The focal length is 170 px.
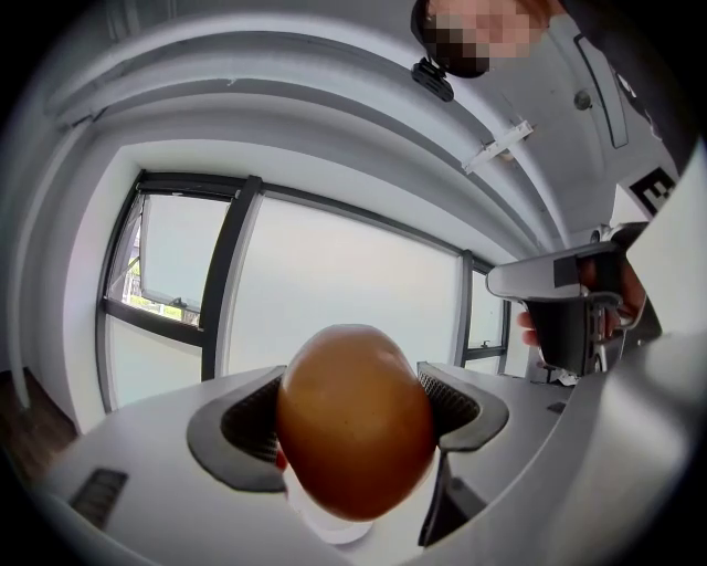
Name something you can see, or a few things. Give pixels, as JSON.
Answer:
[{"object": "food", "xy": [354, 421]}, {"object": "plate", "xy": [329, 530]}]

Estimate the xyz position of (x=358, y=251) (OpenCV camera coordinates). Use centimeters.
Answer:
(1.7, -20.6, 100.1)

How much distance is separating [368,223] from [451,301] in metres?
0.90

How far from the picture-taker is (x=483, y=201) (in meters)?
0.95

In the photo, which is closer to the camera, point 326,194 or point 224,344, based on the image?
point 224,344

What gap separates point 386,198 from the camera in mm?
828

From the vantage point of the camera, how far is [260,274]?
794 millimetres

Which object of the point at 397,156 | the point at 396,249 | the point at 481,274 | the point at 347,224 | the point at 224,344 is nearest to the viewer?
the point at 224,344

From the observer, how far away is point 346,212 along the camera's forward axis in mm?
945

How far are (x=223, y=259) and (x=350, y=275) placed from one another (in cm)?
66.8

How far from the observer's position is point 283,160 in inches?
24.56

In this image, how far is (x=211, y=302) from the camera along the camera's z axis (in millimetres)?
623

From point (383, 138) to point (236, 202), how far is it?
2.675 ft

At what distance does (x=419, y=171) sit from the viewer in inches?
31.34

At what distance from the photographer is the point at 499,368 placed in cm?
146.0

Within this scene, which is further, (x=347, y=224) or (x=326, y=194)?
(x=347, y=224)

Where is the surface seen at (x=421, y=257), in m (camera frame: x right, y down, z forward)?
(0.484, -0.209, 1.175)

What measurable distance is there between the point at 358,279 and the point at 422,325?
582 mm
